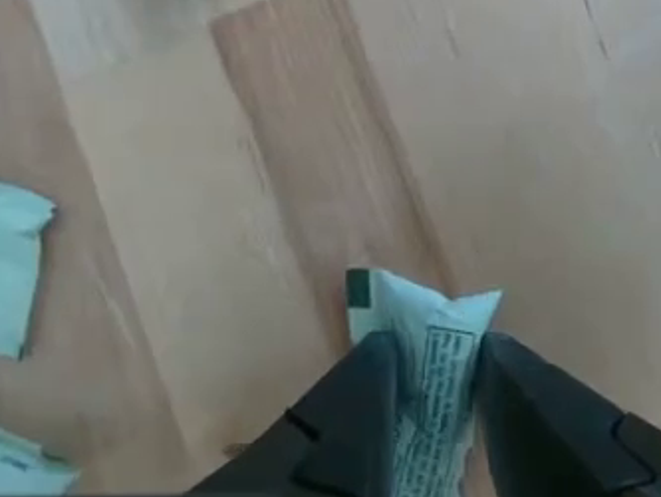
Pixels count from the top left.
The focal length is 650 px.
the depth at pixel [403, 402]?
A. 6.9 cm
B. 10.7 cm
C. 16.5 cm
B.
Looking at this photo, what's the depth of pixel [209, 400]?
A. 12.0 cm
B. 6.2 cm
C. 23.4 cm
A.
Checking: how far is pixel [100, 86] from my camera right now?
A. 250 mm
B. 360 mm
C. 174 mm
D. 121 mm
D.
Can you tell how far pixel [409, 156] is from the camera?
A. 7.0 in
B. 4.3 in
B.
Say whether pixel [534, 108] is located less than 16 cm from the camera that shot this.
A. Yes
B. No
A.
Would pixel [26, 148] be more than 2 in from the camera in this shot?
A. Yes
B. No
A.
